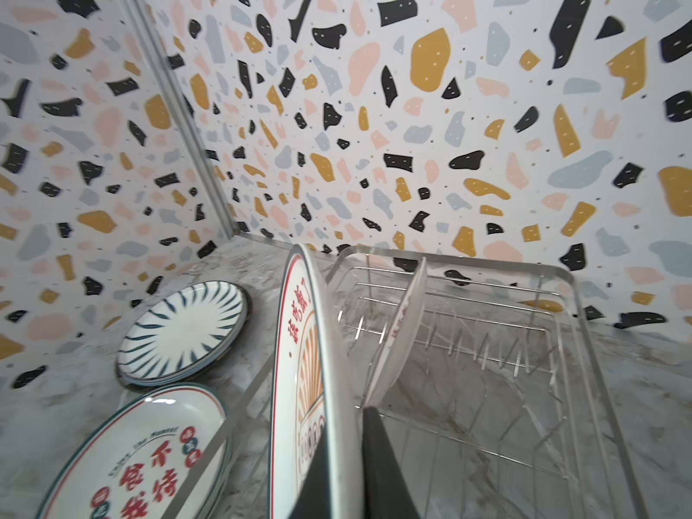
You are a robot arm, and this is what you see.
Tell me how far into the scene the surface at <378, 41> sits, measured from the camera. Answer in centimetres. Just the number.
40.0
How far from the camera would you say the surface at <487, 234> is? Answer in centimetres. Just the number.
46.1
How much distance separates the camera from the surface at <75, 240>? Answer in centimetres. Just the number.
58.9
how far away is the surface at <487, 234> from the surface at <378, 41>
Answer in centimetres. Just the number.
31.1
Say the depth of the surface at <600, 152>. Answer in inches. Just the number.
13.1
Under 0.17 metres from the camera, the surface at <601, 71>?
no
